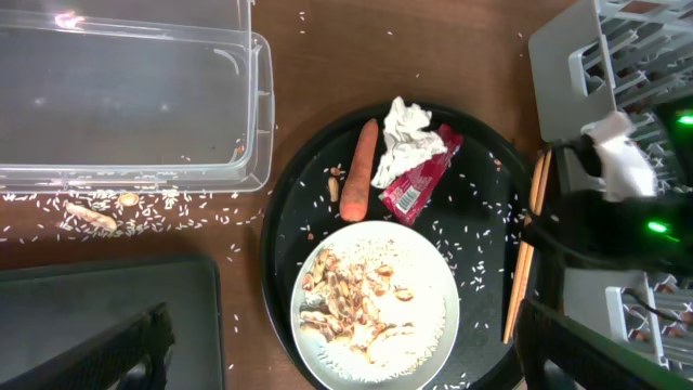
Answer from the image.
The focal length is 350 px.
In the camera's view, would moving the gripper a little to the left bring it sideways nearer to the white tissue? No
If the robot kept only the left half of the image, would the part of the round black tray at (482, 364) still be visible? No
